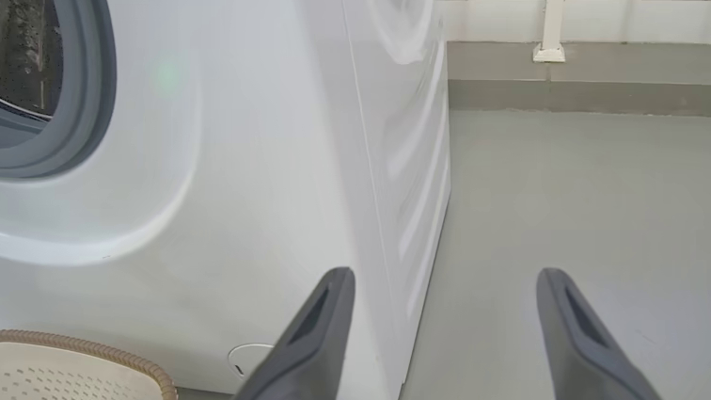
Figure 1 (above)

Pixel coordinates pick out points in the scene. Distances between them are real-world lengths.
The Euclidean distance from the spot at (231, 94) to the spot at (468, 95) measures 31.8 inches.
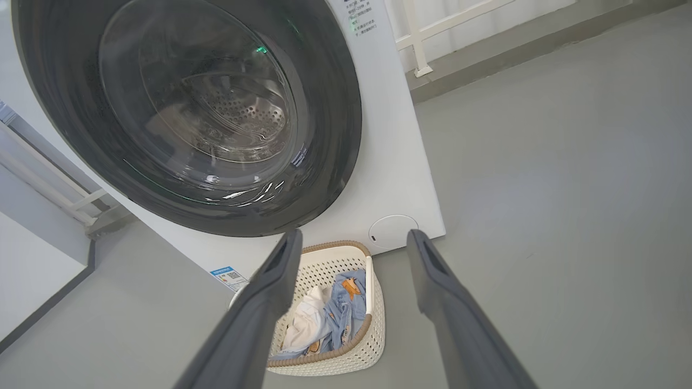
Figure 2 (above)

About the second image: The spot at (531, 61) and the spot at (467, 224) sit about 33.0 inches from each other.
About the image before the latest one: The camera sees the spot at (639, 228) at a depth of 25.1 inches.
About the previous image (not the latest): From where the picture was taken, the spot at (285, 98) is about 10.2 inches away.
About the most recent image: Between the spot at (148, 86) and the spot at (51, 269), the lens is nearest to the spot at (148, 86).
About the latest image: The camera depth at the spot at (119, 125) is 16.4 inches.
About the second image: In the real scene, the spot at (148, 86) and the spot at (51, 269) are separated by 57.9 inches, point to point.
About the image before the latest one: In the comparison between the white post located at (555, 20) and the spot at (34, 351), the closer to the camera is the spot at (34, 351).
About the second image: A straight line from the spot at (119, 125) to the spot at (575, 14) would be 59.7 inches long.
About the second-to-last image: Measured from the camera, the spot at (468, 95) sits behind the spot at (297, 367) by 36.0 inches.
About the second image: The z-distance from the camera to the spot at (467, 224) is 23.6 inches.
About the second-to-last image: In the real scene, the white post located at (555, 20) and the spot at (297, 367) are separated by 40.7 inches, point to point.
